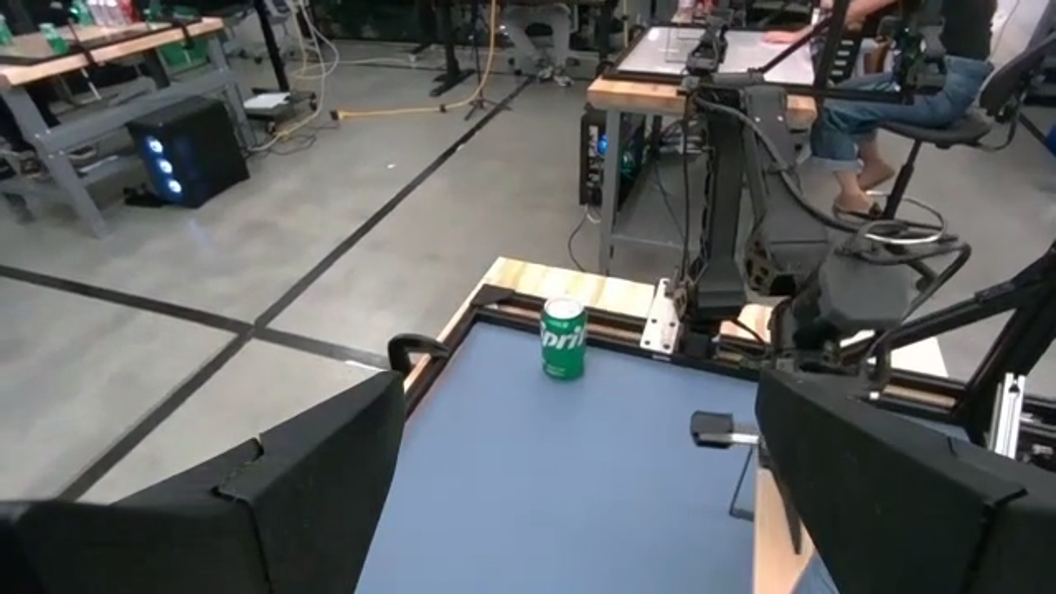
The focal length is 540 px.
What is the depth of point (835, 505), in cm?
8.3
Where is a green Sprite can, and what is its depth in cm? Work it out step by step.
Pixel: (563, 324)
Edge pixels: (542, 338), (584, 338)
Size in the image = 584 - 542 = 42 px
Physical size ≈ 6.0 cm
Depth = focal length · physical size / size in the image = 540 · 6.0 / 42 = 77.1 cm
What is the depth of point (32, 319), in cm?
230.2
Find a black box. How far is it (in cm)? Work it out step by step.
Pixel: (185, 139)
Edge pixels: (148, 171), (234, 134)
Size in the image = √((234 - 148)² + (171 - 134)²) = 94 px
Physical size ≈ 49.7 cm
Depth = focal length · physical size / size in the image = 540 · 49.7 / 94 = 285.5 cm
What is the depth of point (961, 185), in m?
2.95
